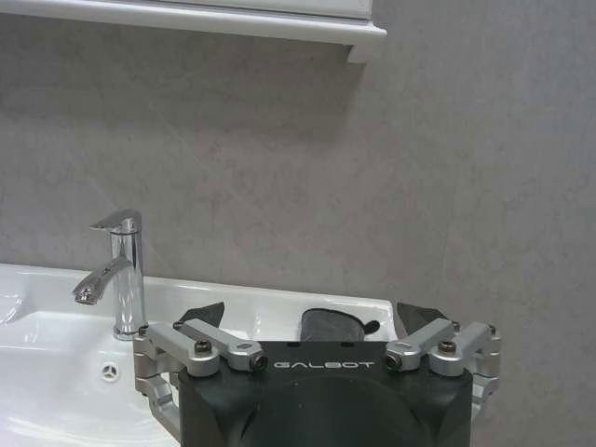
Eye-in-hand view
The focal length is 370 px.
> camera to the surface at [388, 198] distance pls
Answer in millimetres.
It's 580 mm away.
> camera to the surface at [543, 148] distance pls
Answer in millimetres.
It's 559 mm away.
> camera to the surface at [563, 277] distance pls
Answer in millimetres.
It's 601 mm away.
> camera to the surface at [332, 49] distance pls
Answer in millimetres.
It's 533 mm away.
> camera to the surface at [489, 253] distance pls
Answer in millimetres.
It's 597 mm away.
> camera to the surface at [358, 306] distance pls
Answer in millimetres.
It's 583 mm away.
